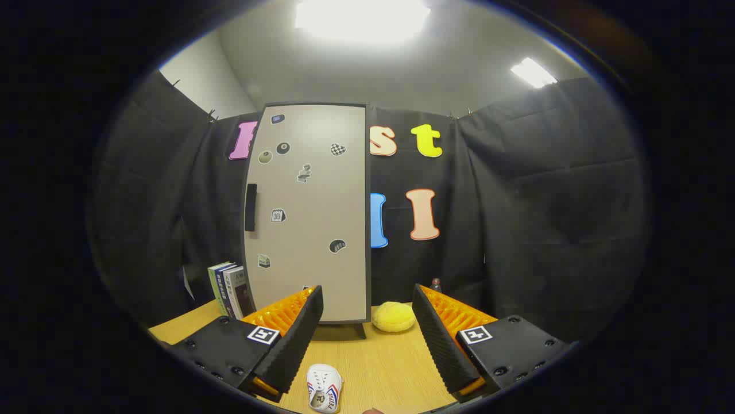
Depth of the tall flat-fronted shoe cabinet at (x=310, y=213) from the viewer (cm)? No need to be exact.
roughly 50 cm
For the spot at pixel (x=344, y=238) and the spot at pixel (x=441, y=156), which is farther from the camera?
the spot at pixel (x=441, y=156)
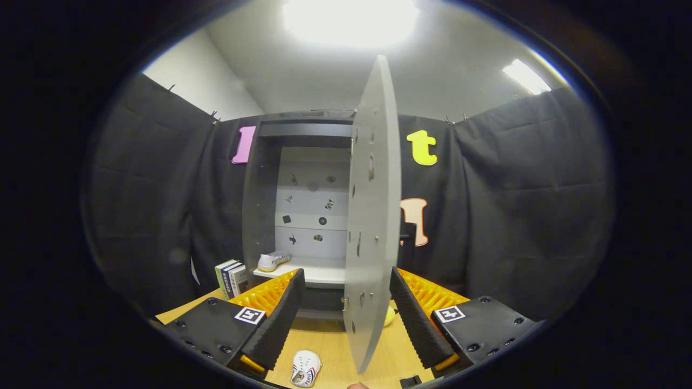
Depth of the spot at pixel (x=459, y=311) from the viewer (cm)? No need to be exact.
roughly 6 cm
